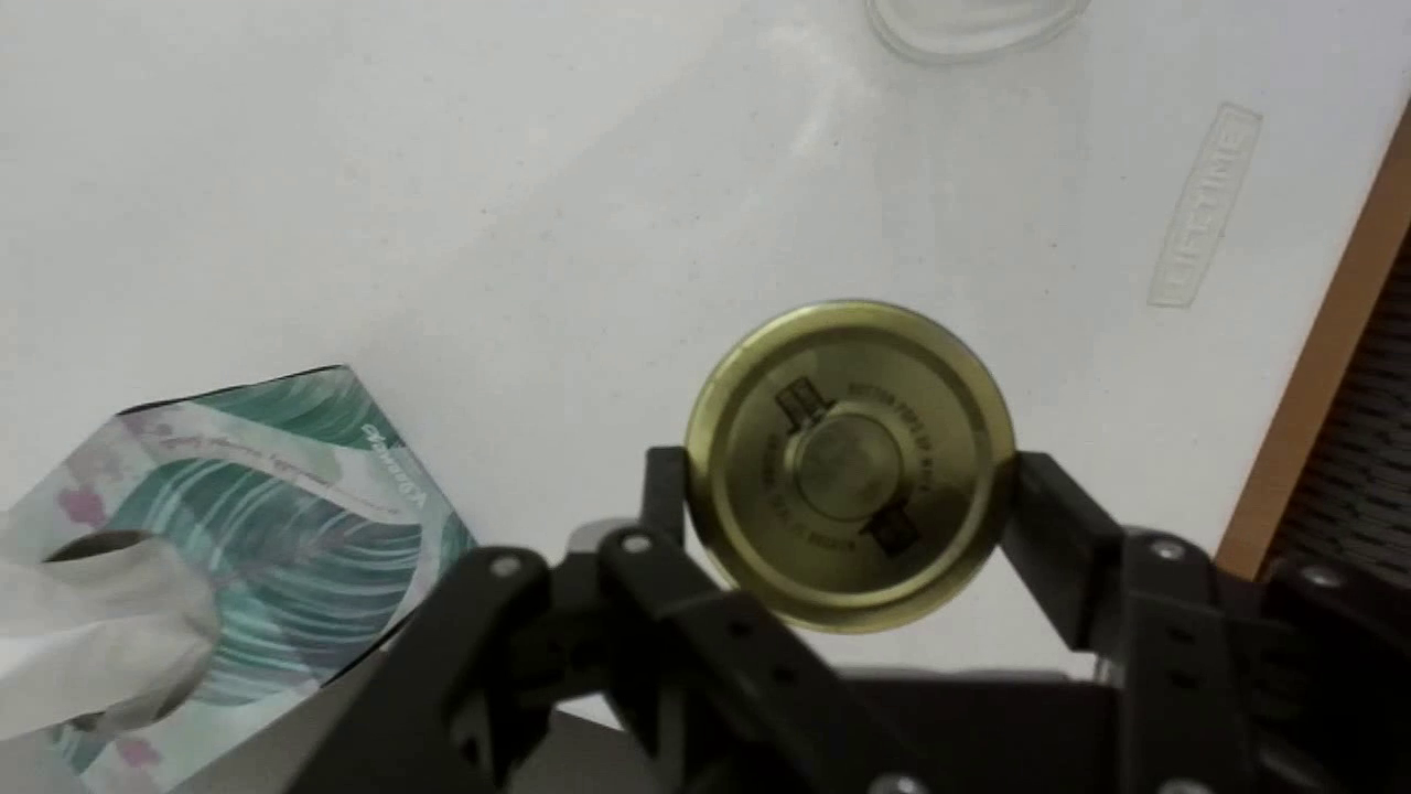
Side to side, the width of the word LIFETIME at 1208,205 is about 0.8 inches.
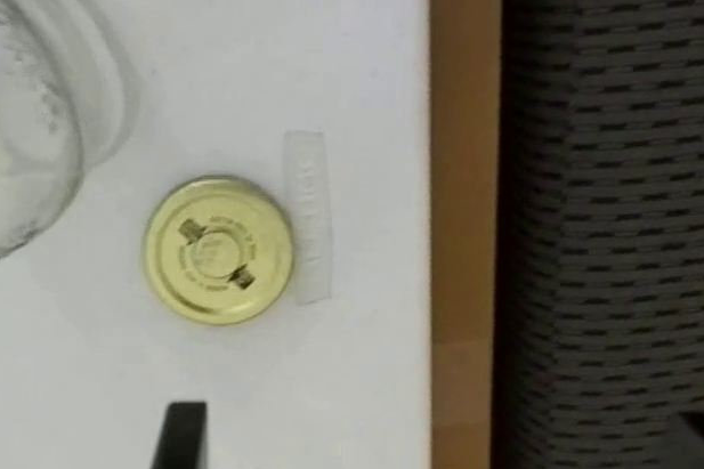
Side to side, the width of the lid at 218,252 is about 2.6 inches.
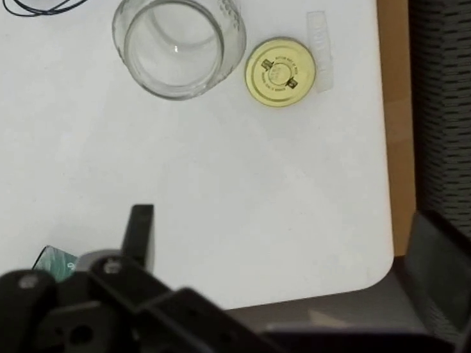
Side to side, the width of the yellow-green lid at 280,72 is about 2.6 inches.
